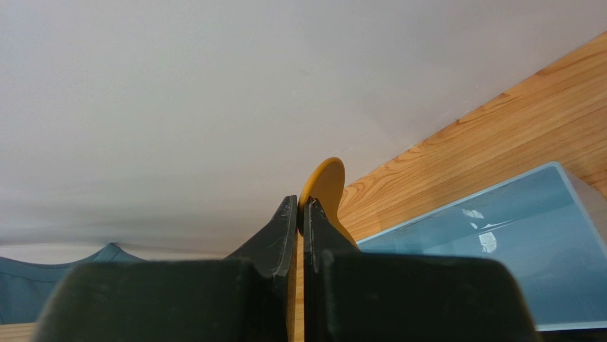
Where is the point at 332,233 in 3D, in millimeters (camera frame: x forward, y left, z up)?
(98, -10, -20)

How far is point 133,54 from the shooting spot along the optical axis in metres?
0.18

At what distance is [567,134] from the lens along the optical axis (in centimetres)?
20.9

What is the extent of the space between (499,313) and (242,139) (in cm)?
25.8

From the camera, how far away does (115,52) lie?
18.1 centimetres

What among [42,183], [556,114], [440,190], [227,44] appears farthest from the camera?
[42,183]

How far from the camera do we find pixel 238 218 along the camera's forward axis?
1.493 feet

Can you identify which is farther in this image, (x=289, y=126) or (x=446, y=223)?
(x=289, y=126)

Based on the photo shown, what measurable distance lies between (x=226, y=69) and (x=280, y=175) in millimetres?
164

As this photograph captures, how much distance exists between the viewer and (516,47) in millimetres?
208

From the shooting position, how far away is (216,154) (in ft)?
0.96

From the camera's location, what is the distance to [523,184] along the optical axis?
0.17 metres

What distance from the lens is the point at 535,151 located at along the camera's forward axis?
0.729 ft

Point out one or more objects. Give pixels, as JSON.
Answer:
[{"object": "yellow spoon", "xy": [324, 184]}]

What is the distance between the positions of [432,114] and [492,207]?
10.1cm

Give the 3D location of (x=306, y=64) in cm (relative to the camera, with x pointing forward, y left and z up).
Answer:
(20.3, -0.5, 7.0)

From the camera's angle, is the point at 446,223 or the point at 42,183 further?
the point at 42,183

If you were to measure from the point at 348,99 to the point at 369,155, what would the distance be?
0.10 m
